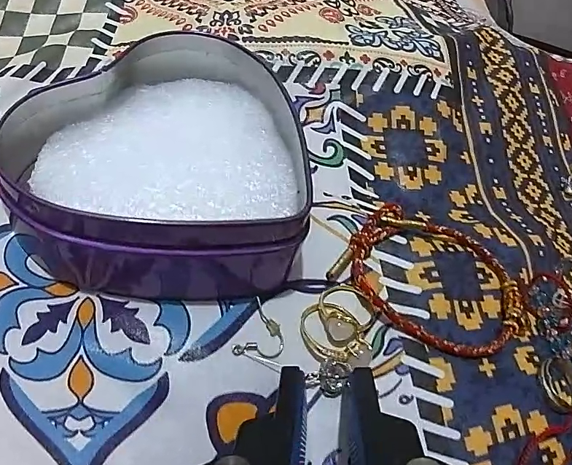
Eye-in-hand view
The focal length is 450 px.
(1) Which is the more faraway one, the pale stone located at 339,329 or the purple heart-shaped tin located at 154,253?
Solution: the pale stone
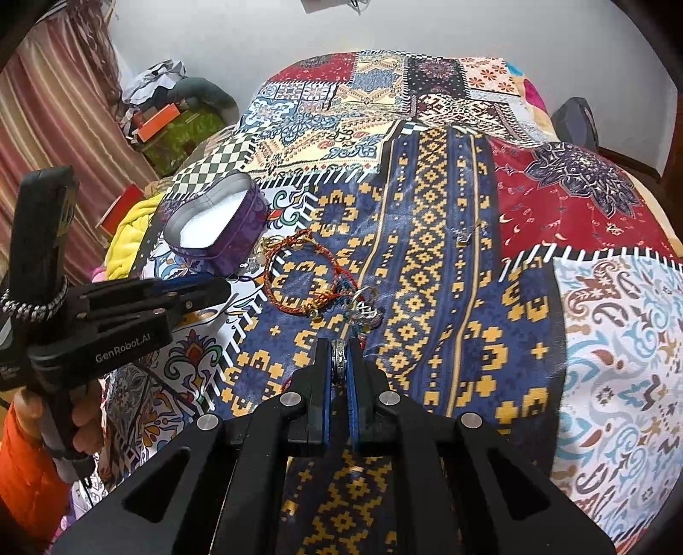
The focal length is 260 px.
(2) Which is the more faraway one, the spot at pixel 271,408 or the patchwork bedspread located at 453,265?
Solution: the patchwork bedspread located at 453,265
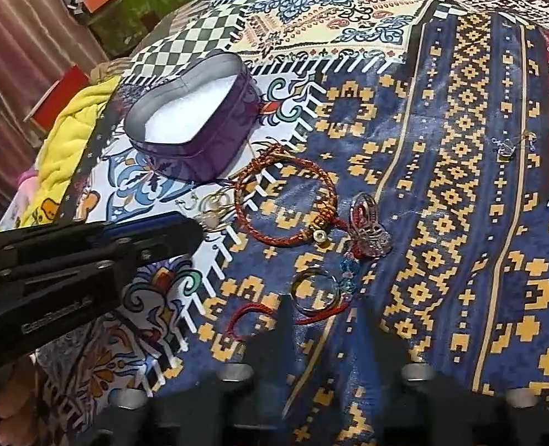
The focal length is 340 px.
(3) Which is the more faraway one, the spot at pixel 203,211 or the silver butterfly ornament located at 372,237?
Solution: the spot at pixel 203,211
